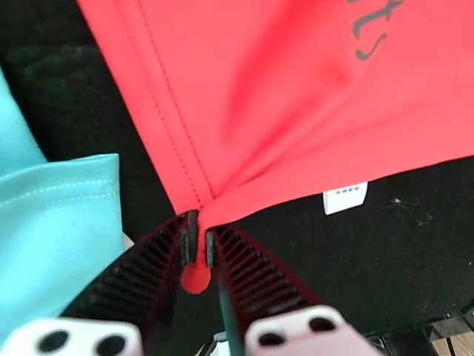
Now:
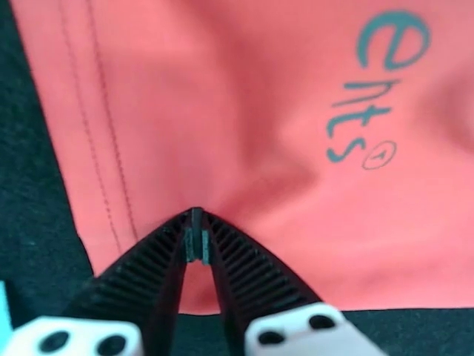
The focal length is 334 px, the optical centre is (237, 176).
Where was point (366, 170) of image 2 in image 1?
out of view
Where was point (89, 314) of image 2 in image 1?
on the gripper
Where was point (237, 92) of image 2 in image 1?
out of view
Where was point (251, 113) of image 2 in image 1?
out of view
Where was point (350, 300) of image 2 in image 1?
[399, 94]
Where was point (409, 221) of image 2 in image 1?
out of view
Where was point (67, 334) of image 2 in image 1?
on the gripper
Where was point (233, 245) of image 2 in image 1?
on the gripper
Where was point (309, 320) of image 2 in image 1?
on the gripper
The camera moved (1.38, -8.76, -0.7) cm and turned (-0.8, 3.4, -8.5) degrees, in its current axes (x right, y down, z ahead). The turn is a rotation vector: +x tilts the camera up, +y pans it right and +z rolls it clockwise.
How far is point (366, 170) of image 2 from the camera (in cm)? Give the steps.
Same point in image 1: out of view, so can't triangulate
Depth by eye: about 13.5 cm
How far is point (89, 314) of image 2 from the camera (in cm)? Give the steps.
Same point in image 1: it moves with the camera, so can't triangulate
Depth by eye: about 8.0 cm
